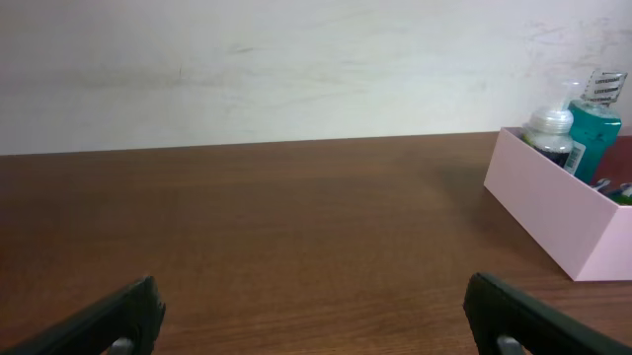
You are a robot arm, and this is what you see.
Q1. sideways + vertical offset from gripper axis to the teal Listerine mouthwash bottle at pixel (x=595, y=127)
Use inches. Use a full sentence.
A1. Aligning the claw with the teal Listerine mouthwash bottle at pixel (x=595, y=127) in the gripper's frame takes 12.4 in to the right and 1.3 in down.

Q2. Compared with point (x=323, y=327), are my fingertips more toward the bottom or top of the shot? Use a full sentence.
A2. The fingertips are nearer the top of the shot than point (x=323, y=327).

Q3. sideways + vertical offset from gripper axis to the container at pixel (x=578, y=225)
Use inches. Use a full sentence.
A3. In the tool frame, pointing the fingers straight at the container at pixel (x=578, y=225) calls for a shift of 10.2 in to the right and 4.2 in down.

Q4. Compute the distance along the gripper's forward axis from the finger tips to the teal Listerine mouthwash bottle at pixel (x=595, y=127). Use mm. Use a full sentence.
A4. To be level with the teal Listerine mouthwash bottle at pixel (x=595, y=127), the gripper must still advance 277 mm.

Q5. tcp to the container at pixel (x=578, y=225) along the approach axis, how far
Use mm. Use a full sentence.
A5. The container at pixel (x=578, y=225) lies ahead of the gripper tips, along the gripper axis, by 191 mm.

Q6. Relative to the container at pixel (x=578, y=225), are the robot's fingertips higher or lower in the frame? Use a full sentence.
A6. In the frame, the robot's fingertips appear lower than the container at pixel (x=578, y=225).

